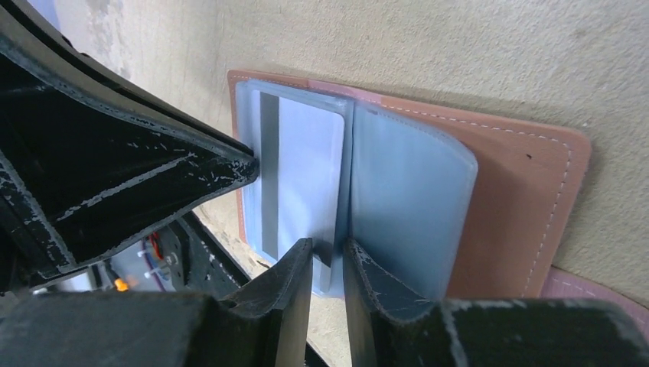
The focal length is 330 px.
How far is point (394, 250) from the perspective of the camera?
0.124m

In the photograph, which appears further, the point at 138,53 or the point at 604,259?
the point at 138,53

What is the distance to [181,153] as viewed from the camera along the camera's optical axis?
0.425 ft

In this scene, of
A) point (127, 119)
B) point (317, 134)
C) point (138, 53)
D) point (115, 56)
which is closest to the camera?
point (127, 119)

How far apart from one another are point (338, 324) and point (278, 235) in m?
0.062

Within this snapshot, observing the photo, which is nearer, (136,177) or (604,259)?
(604,259)

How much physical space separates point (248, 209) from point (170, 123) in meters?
0.075

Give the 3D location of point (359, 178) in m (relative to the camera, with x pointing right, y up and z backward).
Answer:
(0.011, 0.004, -0.128)

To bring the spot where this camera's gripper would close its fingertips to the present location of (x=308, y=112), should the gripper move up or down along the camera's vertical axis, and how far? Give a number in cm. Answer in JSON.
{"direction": "up", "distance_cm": 5.6}

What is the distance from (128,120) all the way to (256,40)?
7.4cm

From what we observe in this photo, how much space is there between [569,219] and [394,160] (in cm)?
5.2

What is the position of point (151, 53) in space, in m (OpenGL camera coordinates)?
(-0.135, 0.101, -0.247)

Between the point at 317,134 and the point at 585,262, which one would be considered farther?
the point at 317,134

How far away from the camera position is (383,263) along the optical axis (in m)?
0.130

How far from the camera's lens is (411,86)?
109 mm

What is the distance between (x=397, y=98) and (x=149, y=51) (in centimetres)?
22.4

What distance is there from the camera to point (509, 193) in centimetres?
9.7

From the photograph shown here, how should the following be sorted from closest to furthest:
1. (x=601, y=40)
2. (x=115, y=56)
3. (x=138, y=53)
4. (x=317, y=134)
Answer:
(x=601, y=40)
(x=317, y=134)
(x=138, y=53)
(x=115, y=56)

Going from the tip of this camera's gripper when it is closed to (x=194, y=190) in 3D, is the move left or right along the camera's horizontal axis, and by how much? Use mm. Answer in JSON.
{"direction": "left", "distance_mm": 57}

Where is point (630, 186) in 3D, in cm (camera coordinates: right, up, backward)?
(7.0, 0.0, -7.7)

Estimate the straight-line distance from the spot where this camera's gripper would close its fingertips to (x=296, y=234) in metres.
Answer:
0.019

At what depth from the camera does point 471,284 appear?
11.4 cm

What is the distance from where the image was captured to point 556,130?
8.3 centimetres

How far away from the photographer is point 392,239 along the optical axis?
12.3 cm

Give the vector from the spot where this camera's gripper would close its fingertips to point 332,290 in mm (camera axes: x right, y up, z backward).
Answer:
(3, -22, -8)

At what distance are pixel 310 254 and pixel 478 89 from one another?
0.080 meters

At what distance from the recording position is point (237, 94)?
0.530ft
